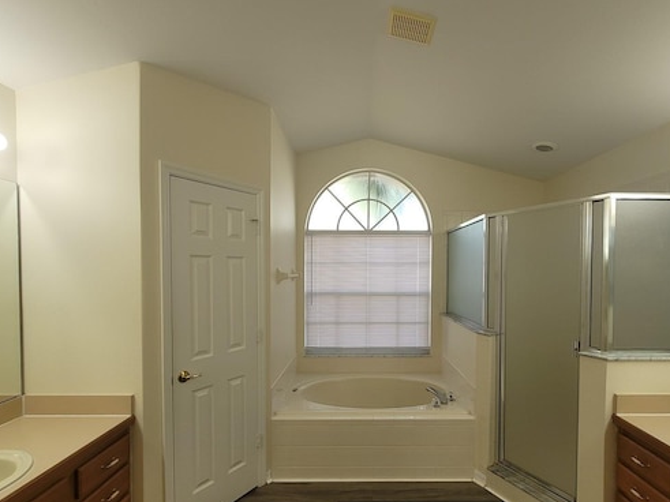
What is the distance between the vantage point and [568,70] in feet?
6.53

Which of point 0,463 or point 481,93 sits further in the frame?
point 481,93

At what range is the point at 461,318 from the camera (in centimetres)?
326

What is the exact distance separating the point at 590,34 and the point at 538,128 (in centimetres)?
105

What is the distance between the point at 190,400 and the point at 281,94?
6.41ft

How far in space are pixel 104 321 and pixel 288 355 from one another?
1709mm

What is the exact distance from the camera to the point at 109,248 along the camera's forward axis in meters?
1.99

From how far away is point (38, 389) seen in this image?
6.50 feet

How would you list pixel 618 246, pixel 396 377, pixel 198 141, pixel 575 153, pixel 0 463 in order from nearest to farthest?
1. pixel 0 463
2. pixel 618 246
3. pixel 198 141
4. pixel 575 153
5. pixel 396 377

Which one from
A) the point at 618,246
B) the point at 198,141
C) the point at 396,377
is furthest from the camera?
the point at 396,377

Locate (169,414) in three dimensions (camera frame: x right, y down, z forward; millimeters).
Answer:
(-874, 877, 2037)

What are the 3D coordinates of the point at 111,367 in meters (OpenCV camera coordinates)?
(-1.12, 0.60, 1.96)

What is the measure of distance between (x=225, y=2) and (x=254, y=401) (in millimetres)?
2188

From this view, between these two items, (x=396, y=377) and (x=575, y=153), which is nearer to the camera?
(x=575, y=153)

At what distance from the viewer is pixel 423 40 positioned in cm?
203

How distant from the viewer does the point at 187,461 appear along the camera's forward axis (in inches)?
83.1

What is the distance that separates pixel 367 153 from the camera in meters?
3.88

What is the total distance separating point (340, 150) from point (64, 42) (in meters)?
2.41

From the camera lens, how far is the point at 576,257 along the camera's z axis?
208 cm

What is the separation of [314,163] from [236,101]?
4.76ft

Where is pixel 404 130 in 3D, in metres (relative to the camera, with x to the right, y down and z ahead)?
(0.63, -1.05, 3.41)

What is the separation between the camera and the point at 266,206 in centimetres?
265

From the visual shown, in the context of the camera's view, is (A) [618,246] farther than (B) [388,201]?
No
